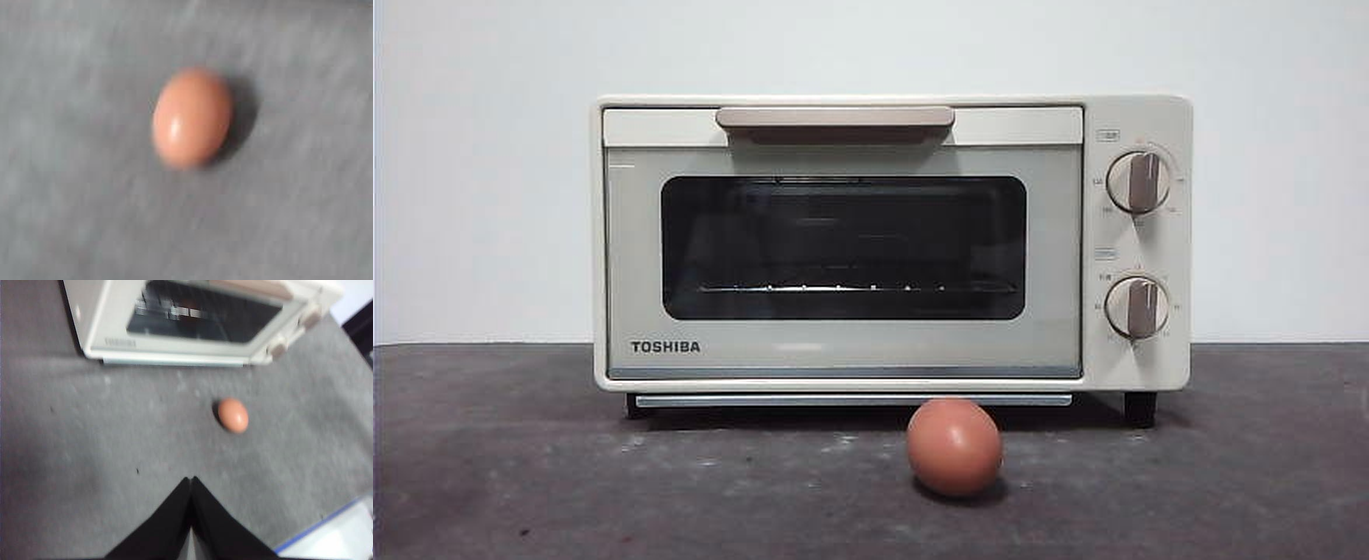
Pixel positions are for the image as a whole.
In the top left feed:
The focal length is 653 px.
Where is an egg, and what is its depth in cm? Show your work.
Pixel: (192, 119)
Endpoints: (173, 168), (210, 71)
Size in pixels = sqrt((210 - 173)^2 + (168 - 71)^2) = 104 px
Actual size: about 5.9 cm
Depth = focal length * actual size / size in pixels = 653 * 5.9 / 104 = 37.0 cm
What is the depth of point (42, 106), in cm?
44.6
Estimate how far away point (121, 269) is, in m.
0.374
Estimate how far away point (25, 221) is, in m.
0.412
